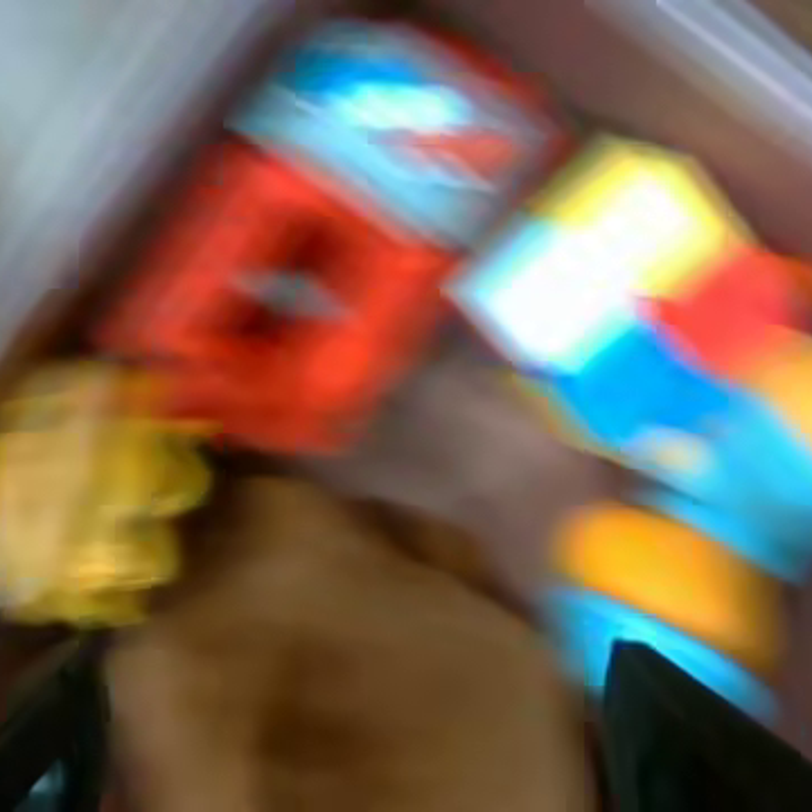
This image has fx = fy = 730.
> If a scanner swept across the photo starting from its right edge, which would it reach first, the multicoloured cube located at (616, 249) or the yellow toy located at (75, 497)?
A) the multicoloured cube B) the yellow toy
A)
> If one person said the red toy located at (289, 294) is left of the blue-and-orange toy located at (707, 531) and another said the blue-and-orange toy located at (707, 531) is left of the red toy located at (289, 294), which claim would be wrong, the first claim or the second claim?
A) the first claim B) the second claim
B)
> Does dragging the multicoloured cube located at (616, 249) rightward take it away from the middle of the image?
A) yes B) no
A)
> If a push sent the red toy located at (289, 294) sliding away from the blue-and-orange toy located at (707, 531), which direction would it head from the camera's viewpoint, left or right?
A) left B) right
A)
